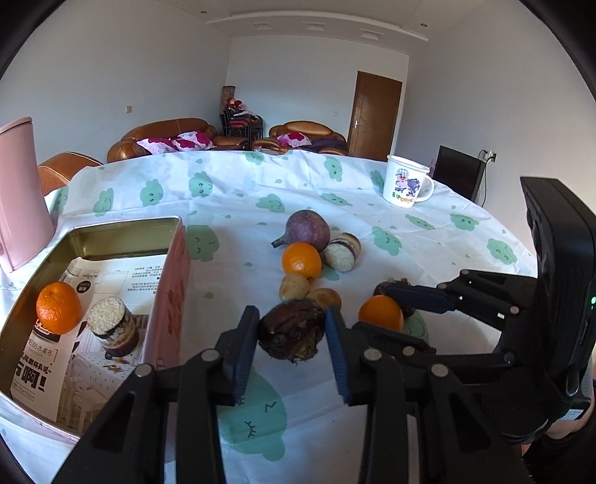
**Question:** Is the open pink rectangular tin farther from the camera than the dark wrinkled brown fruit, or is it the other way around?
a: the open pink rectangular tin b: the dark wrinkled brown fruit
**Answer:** a

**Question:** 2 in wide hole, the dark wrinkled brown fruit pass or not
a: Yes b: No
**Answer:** a

